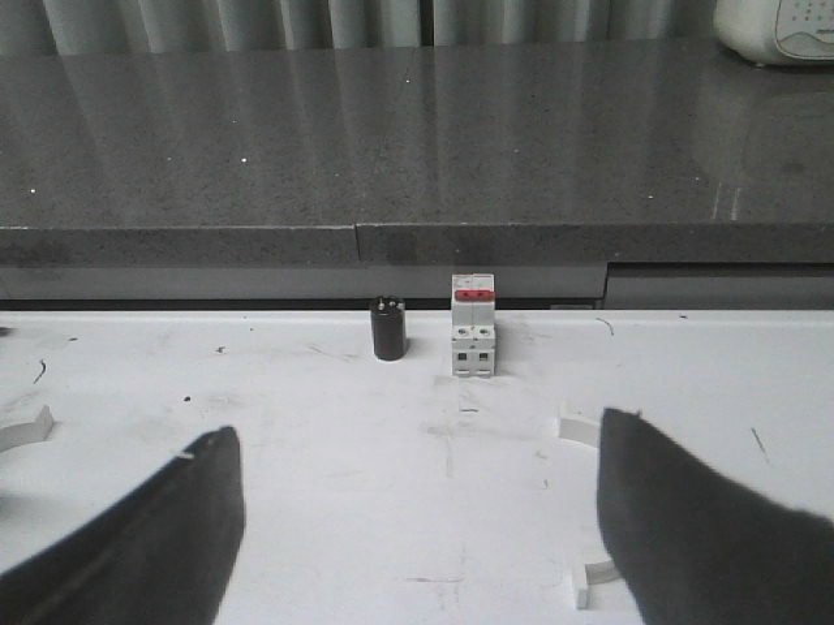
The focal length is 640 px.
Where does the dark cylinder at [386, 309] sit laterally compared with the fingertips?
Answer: left: 2.8 centimeters
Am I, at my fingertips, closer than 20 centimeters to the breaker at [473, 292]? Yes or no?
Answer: no
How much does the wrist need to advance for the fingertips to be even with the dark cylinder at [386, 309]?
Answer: ~40.5 centimeters
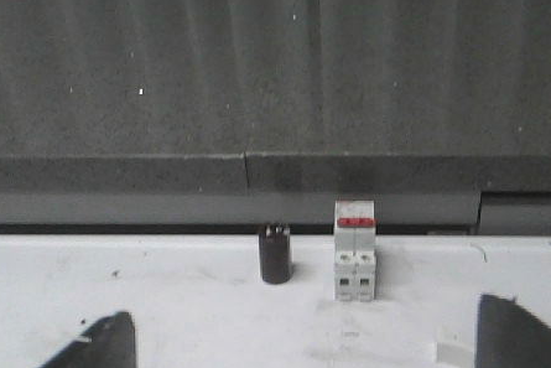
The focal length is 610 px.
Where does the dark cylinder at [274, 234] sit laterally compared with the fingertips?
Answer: left: 2.8 centimeters
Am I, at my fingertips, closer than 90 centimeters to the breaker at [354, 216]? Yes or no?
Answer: yes
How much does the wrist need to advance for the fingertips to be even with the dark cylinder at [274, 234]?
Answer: ~39.6 centimeters
